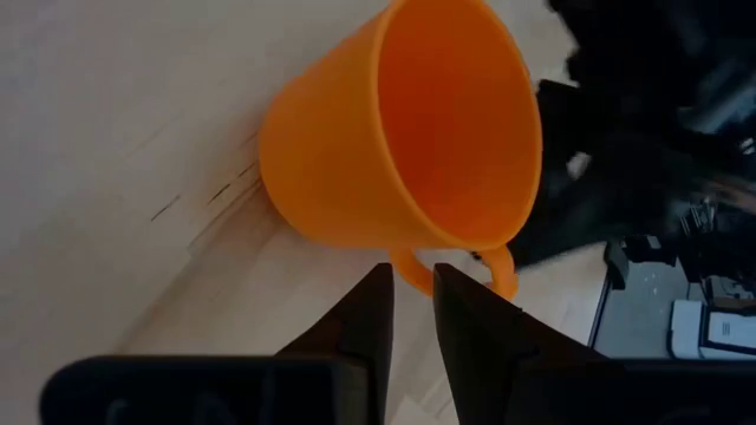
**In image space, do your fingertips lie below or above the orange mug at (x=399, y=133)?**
In the image, the fingertips are below the orange mug at (x=399, y=133).

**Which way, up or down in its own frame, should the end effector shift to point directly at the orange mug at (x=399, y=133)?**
The gripper should go up.

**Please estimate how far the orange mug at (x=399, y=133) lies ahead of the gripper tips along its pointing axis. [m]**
It's 0.093 m.

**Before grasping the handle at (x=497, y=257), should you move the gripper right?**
Yep

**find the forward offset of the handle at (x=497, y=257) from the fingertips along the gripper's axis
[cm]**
5.0 cm.

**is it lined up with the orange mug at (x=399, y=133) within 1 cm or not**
Nope

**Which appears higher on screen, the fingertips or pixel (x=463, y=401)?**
In the picture, the fingertips appear higher than pixel (x=463, y=401).

